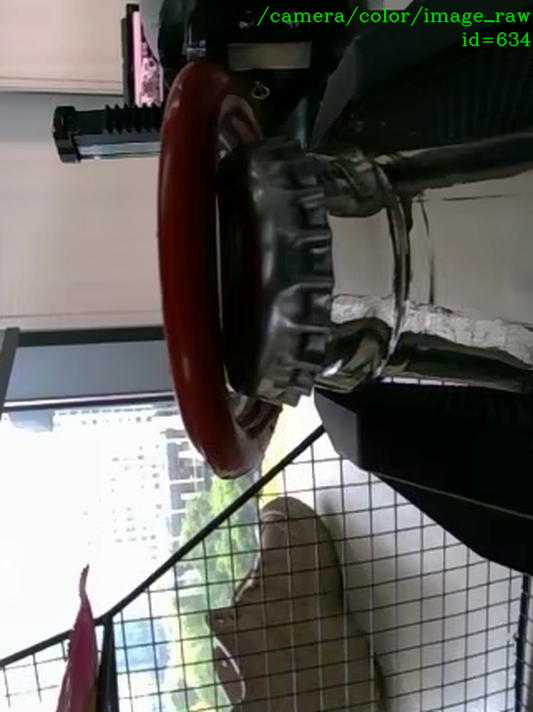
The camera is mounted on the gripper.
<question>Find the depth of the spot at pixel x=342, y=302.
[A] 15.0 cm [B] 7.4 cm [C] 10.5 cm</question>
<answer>[B]</answer>
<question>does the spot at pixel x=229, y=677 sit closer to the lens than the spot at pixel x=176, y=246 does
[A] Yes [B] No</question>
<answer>[B]</answer>
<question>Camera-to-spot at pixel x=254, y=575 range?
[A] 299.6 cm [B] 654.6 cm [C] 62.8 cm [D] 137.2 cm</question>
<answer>[C]</answer>
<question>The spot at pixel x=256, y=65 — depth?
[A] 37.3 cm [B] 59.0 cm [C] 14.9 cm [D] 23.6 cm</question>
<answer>[C]</answer>
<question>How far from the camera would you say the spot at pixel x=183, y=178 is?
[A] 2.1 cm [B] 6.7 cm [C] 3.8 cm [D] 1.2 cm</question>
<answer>[B]</answer>
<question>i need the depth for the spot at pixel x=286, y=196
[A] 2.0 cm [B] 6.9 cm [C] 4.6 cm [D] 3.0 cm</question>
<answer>[B]</answer>
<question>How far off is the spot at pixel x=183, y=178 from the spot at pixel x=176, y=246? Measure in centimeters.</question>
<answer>0.7 cm</answer>
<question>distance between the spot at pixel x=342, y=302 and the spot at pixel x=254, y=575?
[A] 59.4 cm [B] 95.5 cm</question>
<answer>[A]</answer>
